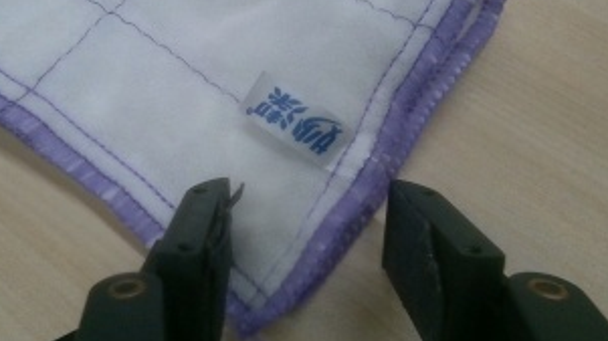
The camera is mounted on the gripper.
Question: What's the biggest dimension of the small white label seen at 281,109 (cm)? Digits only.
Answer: 3.0

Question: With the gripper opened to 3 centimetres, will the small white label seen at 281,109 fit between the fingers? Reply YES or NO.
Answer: YES

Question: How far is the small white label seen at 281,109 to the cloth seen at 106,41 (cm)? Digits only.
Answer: 5.9

